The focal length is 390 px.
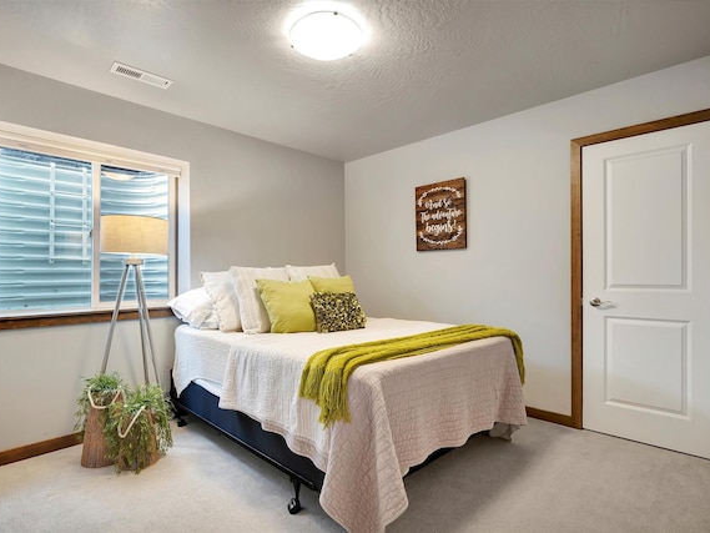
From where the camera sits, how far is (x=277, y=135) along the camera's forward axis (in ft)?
11.6

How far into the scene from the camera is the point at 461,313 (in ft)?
11.5

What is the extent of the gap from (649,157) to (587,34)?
0.98m

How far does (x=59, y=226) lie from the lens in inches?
102

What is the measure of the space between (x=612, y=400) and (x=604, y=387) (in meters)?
0.09

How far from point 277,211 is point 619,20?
2844 millimetres

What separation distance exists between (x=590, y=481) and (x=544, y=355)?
1047 millimetres

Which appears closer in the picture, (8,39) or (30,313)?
(8,39)

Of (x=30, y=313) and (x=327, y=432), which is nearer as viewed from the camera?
(x=327, y=432)

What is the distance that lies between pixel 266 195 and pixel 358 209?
1.12 meters

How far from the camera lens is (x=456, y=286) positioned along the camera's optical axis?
3538 millimetres

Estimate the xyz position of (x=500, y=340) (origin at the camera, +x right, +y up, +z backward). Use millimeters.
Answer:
(887, -449, -2400)

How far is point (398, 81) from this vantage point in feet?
8.37

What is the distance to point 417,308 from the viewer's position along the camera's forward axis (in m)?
3.83

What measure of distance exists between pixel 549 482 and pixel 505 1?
2.40 m

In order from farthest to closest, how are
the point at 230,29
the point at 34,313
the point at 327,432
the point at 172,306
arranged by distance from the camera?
the point at 172,306, the point at 34,313, the point at 230,29, the point at 327,432

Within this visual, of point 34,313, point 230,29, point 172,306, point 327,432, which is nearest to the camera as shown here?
point 327,432

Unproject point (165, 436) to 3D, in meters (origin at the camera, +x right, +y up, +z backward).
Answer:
(-1.14, -1.02, -2.28)

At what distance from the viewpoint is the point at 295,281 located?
9.81 ft

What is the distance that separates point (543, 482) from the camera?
82.1 inches

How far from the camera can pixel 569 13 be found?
1.92 m

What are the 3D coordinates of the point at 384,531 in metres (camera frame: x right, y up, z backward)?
(0.12, -1.05, -1.54)
